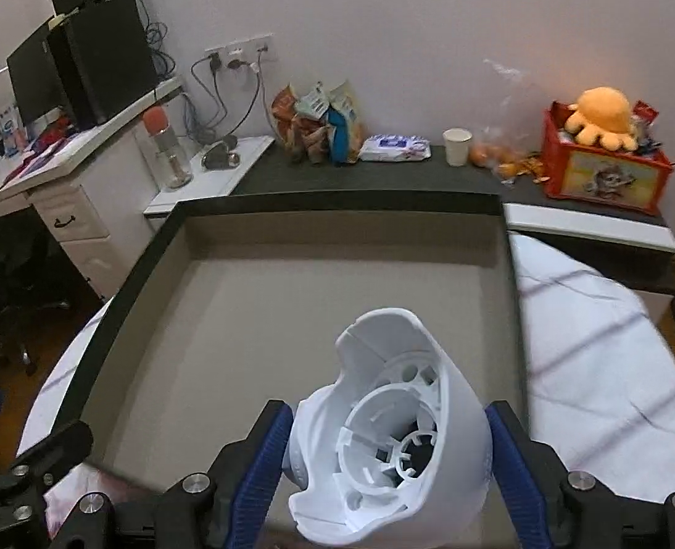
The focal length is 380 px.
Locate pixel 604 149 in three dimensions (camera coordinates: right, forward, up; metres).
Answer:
(0.601, 0.690, 0.310)

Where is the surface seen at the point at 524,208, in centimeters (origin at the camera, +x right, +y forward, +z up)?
(43.4, 81.5, 16.5)

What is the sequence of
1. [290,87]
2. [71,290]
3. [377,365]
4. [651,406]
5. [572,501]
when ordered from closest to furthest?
1. [572,501]
2. [377,365]
3. [651,406]
4. [290,87]
5. [71,290]

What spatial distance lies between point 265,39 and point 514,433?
1.182 m

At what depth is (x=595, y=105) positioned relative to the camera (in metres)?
0.678

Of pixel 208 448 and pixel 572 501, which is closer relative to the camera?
pixel 572 501

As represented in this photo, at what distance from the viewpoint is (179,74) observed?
3.605ft

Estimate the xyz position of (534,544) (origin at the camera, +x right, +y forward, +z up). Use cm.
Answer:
(3.9, 5.6, -5.5)

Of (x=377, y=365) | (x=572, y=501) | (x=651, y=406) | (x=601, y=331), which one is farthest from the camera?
(x=601, y=331)

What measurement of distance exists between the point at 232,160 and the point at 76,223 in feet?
1.662

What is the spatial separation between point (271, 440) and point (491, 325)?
196 millimetres

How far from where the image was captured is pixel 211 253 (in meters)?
0.348

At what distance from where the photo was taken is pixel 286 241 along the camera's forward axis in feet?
1.067

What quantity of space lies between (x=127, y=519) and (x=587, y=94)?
1.032 m

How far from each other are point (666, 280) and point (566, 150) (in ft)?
1.471

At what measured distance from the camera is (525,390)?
156mm

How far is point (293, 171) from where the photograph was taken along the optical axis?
107.5 cm

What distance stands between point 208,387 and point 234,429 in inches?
1.61

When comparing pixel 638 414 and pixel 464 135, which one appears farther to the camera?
pixel 464 135

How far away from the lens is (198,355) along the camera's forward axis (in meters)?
0.272

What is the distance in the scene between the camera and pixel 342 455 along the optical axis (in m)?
0.089

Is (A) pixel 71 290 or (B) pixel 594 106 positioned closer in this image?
(B) pixel 594 106

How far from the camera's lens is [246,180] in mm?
1084
